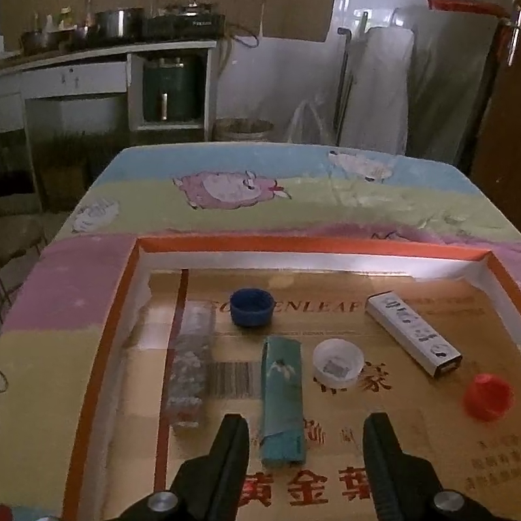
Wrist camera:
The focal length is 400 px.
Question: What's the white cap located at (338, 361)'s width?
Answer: About 3.1 cm.

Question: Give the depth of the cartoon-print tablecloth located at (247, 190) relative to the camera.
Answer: About 42.8 cm.

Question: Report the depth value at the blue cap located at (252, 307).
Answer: About 27.0 cm.

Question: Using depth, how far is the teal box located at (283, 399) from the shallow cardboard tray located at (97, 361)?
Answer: About 10.5 cm.

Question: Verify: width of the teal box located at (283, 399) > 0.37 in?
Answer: Yep.

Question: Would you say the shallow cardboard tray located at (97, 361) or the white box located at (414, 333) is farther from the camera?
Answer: The white box.

